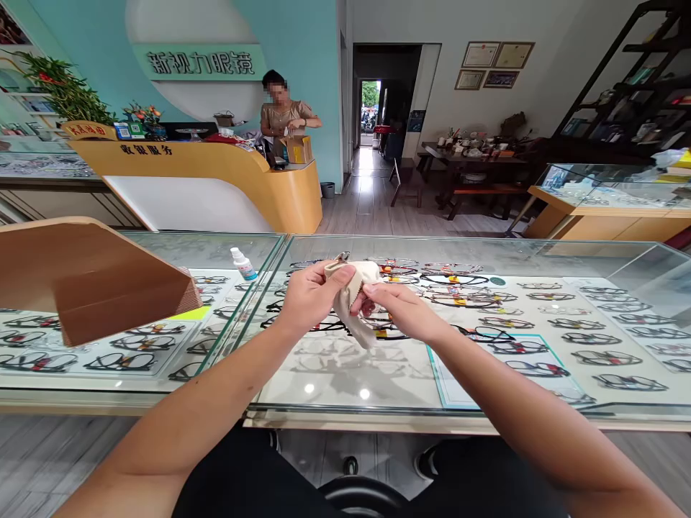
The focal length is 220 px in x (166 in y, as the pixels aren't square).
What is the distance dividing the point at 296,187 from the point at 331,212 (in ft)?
3.154

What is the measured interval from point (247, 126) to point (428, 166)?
272.6cm

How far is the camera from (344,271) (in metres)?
0.275

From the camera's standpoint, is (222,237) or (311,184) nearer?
(222,237)

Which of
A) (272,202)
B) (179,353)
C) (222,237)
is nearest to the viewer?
(179,353)

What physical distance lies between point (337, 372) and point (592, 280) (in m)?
1.033

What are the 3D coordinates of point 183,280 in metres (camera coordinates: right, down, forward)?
(-0.342, 0.060, 0.486)

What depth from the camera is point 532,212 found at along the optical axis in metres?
2.300

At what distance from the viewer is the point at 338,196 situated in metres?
3.232

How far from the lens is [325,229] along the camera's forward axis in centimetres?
239.4

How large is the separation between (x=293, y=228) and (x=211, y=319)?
1.673 meters

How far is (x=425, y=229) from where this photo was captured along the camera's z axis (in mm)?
2390

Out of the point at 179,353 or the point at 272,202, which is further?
the point at 272,202

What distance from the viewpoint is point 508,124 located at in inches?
139.50

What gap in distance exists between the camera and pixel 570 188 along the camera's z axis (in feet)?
5.867

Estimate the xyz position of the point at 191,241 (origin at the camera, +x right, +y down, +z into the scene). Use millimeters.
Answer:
(-701, -108, 1043)

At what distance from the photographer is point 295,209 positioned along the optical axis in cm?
207.5

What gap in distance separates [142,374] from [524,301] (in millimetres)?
1087

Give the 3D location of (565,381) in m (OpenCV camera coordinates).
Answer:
(0.509, 0.376, 0.501)

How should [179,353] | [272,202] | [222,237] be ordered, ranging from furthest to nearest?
1. [272,202]
2. [222,237]
3. [179,353]

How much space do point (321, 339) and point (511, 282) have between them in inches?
28.10

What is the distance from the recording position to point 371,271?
0.286 metres
